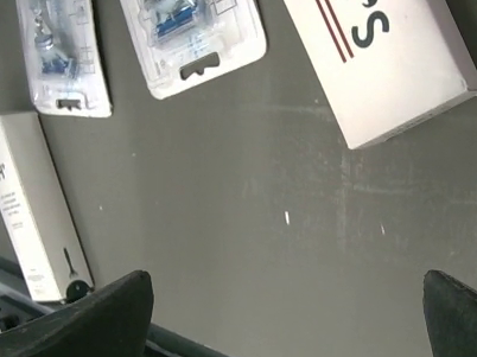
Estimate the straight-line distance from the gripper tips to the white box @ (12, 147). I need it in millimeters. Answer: The gap between the jaw tips and the white box @ (12, 147) is about 344 mm.
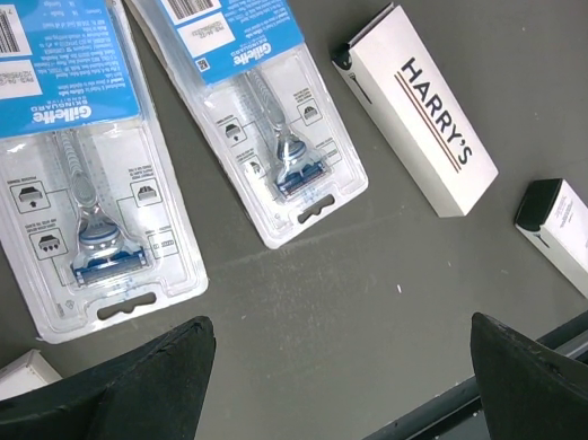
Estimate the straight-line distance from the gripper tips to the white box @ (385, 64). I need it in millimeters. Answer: The gap between the jaw tips and the white box @ (385, 64) is about 248 mm.
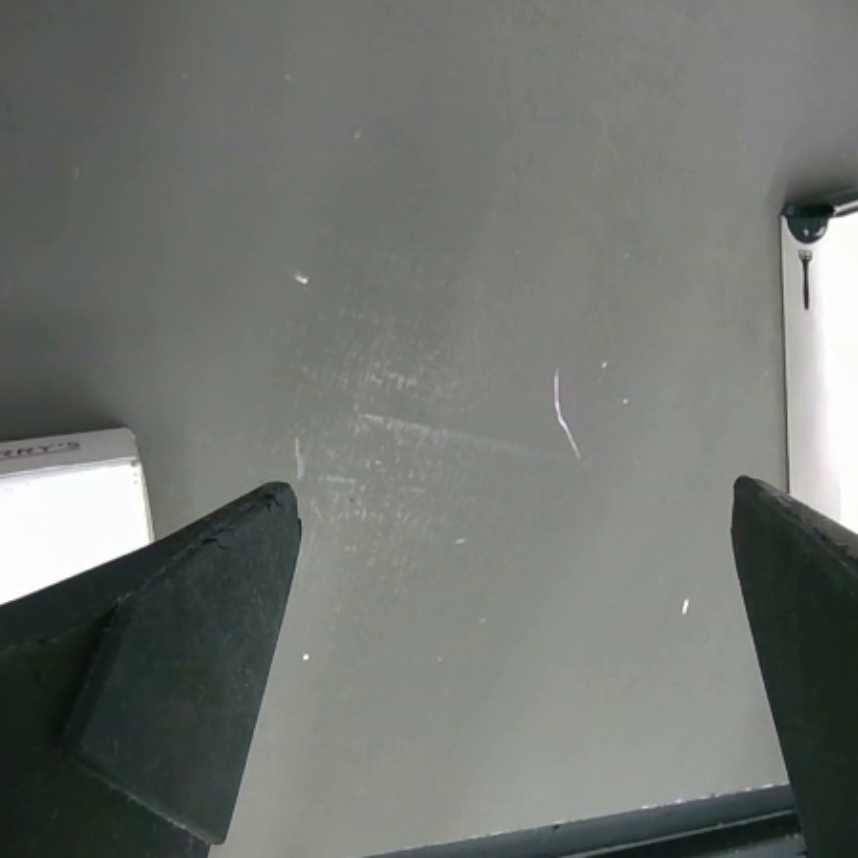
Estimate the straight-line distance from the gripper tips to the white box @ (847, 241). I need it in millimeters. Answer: The gap between the jaw tips and the white box @ (847, 241) is about 244 mm.
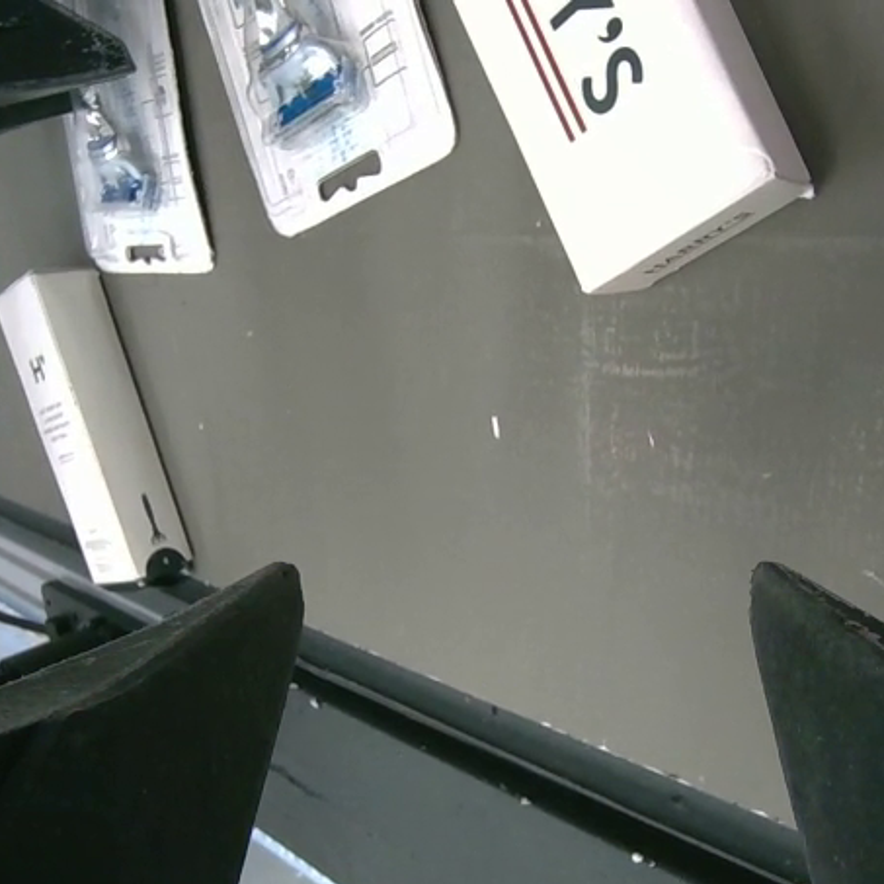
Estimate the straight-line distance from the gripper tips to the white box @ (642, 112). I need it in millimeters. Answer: The gap between the jaw tips and the white box @ (642, 112) is about 112 mm.
